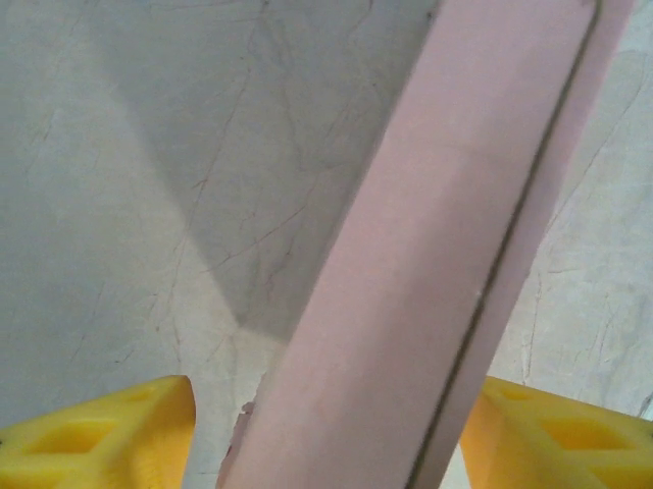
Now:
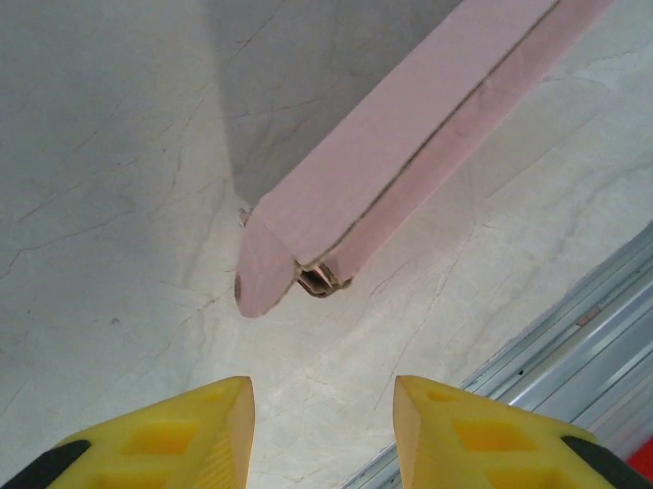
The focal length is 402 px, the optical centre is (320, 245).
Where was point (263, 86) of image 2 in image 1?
[237, 220]
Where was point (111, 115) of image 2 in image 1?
[94, 313]
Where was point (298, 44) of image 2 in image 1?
[258, 160]
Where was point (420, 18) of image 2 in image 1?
[382, 75]
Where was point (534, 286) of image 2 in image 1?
[649, 321]
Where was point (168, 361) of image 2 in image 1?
out of view
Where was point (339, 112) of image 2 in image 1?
[329, 214]
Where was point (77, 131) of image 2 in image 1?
[65, 344]
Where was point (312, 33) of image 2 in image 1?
[269, 142]
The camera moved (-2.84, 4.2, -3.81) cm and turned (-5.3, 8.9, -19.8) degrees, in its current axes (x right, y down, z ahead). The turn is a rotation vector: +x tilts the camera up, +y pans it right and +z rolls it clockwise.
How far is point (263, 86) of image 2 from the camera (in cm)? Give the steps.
In image 1: (237, 220)
Lens distortion: small
Without the rotation = (237, 220) rotated by (5.3, -8.9, 19.8) degrees = (190, 142)
Parallax in x = 190 - 263 = -73 px
Pixels from centre = 190 - 320 = -130 px
Depth = (focal length * move right - pixels from centre * move ahead) / parallax = (402 * (-2.84) - (-130) * (-3.81)) / (-73) = (-1141.68 - 495.3) / (-73) = -1636.98 / (-73) = 22.4 cm
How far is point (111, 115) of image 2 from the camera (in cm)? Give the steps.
In image 1: (94, 313)
Lens distortion: small
Without the rotation = (94, 313) rotated by (5.3, -8.9, 19.8) degrees = (0, 181)
Parallax in x = 0 - 111 = -111 px
Pixels from centre = 0 - 320 = -320 px
Depth = (focal length * move right - pixels from centre * move ahead) / parallax = (402 * (-2.84) - (-320) * (-3.81)) / (-111) = (-1141.68 - 1219.2) / (-111) = -2360.88 / (-111) = 21.3 cm
